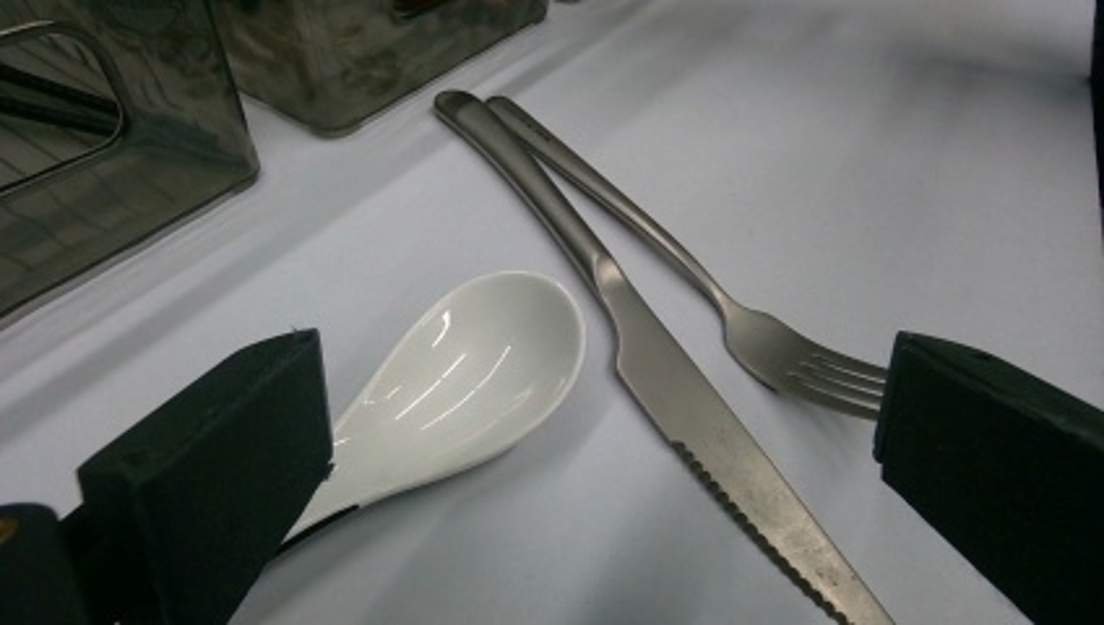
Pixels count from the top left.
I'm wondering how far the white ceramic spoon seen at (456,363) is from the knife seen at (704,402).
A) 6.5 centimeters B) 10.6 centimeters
A
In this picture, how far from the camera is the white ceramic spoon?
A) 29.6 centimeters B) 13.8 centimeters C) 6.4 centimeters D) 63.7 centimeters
B
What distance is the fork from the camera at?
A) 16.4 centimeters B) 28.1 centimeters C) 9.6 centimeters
A
